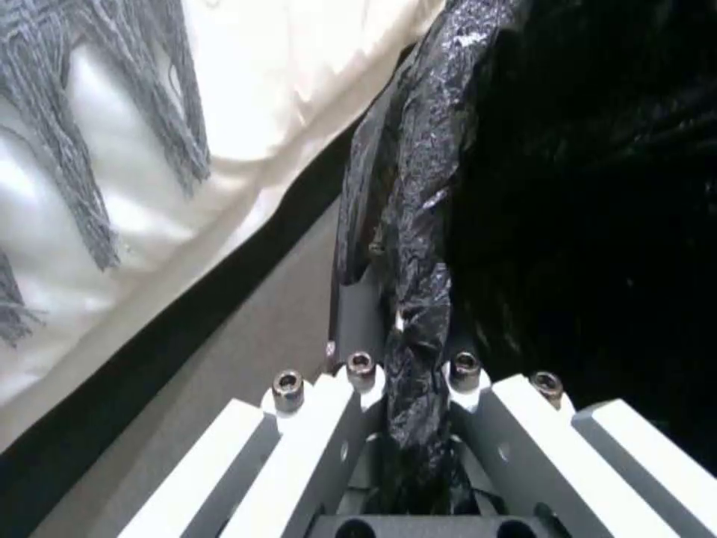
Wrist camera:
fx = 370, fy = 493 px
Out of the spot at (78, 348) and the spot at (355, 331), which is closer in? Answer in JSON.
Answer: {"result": "spot at (355, 331)"}
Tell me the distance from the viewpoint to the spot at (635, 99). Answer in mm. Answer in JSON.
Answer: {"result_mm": 156}
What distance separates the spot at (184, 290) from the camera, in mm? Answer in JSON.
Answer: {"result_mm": 313}
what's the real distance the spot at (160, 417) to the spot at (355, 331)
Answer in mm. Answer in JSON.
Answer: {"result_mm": 348}
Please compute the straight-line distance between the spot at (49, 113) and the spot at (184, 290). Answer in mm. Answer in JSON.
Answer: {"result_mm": 139}
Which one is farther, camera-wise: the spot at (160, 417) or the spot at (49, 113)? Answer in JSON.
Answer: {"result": "spot at (160, 417)"}
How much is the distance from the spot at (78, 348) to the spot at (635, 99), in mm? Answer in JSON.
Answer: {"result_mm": 339}
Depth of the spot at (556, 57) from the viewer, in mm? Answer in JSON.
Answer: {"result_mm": 136}
